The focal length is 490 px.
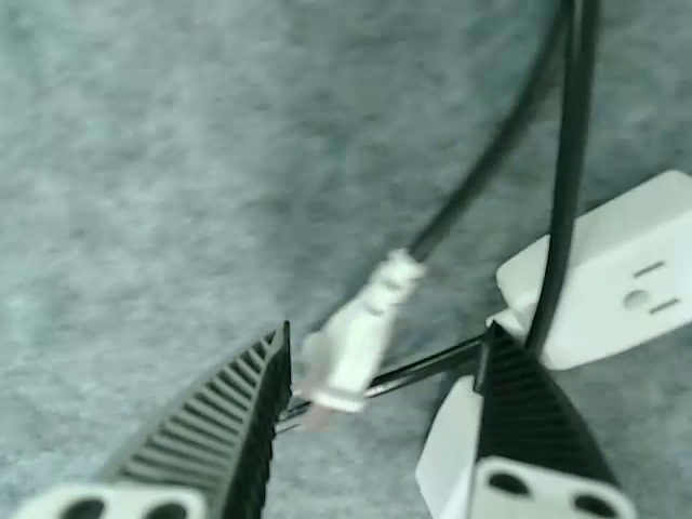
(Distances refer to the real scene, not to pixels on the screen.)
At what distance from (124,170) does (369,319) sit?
6.8 centimetres

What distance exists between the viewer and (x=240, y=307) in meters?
0.13

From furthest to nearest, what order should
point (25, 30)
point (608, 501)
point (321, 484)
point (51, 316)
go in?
point (321, 484) → point (51, 316) → point (25, 30) → point (608, 501)

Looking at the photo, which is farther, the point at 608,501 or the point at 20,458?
the point at 20,458

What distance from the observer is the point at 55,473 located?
153 mm

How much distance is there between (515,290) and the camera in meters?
0.12

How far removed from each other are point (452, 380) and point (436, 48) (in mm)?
93

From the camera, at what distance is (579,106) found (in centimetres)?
11.4

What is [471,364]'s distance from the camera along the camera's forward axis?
0.14 metres

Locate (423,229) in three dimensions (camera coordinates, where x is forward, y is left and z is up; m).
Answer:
(0.127, -0.020, 0.008)

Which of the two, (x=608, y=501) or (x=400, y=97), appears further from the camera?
(x=400, y=97)

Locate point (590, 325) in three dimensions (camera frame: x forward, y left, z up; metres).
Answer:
(0.119, -0.059, -0.016)

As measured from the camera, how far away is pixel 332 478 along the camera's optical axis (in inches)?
6.43

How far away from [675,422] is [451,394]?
0.08 metres

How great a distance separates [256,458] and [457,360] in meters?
0.07

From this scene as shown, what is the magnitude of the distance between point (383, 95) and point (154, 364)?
0.313ft

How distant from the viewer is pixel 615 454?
0.17 metres

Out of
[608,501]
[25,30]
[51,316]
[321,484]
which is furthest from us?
[321,484]

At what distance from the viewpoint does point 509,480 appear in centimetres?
7.6

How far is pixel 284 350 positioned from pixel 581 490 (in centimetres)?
6.6

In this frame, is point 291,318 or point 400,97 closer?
point 400,97

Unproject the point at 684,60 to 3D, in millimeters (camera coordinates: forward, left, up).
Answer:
(113, -79, 47)

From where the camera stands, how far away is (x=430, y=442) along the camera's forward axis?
0.15m
